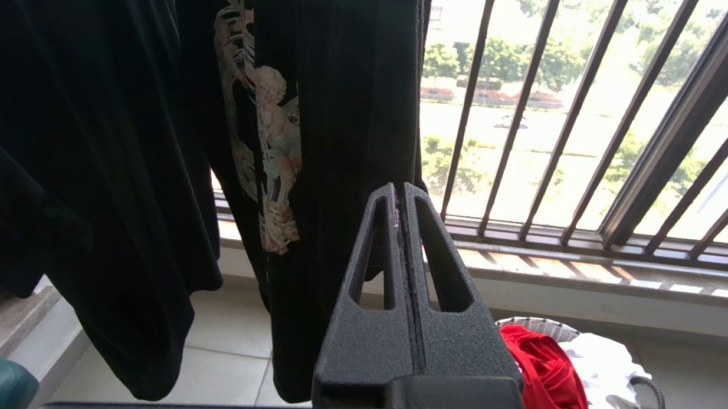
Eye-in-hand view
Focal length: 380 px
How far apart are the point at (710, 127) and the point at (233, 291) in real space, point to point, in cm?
About 145.8 centimeters.

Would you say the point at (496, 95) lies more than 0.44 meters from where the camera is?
Yes.

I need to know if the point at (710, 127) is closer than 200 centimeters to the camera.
Yes.

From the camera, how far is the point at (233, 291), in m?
About 1.364 meters.

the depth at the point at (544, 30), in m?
About 0.822 meters.

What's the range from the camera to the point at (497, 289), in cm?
About 118.6 centimeters.

